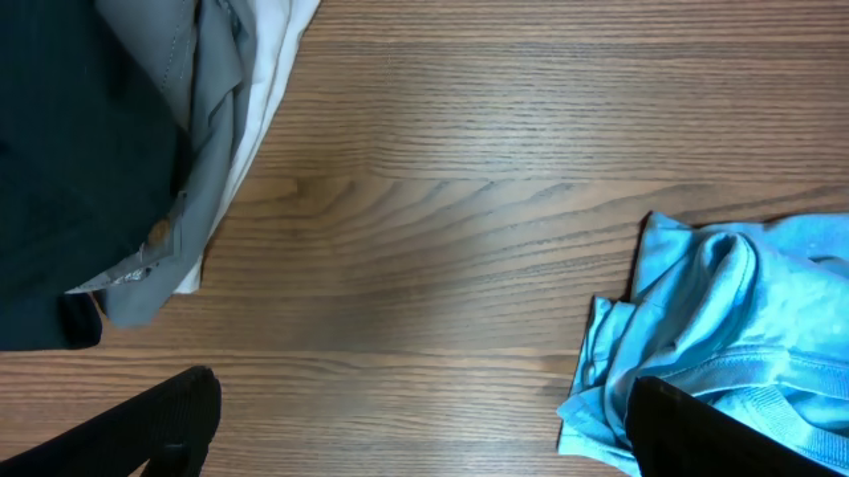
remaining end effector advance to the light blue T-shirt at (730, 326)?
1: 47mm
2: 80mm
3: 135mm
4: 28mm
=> 3: 135mm
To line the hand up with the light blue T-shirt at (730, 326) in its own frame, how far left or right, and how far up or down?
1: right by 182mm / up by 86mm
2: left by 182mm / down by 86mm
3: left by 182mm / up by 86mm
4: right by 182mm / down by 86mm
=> 4: right by 182mm / down by 86mm
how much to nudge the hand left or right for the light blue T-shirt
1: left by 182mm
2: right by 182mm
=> 2: right by 182mm
